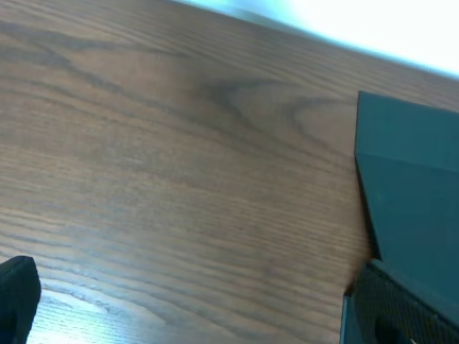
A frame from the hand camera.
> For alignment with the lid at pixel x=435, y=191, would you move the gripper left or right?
Should be right.
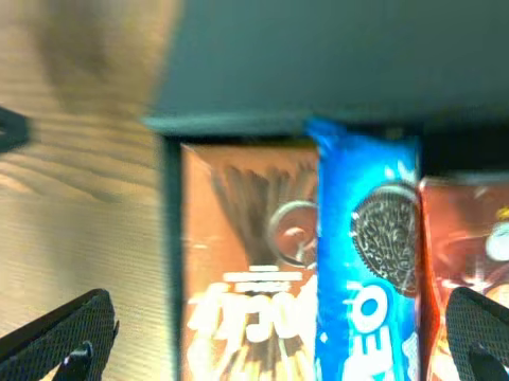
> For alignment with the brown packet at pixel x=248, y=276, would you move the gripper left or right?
Should be left.
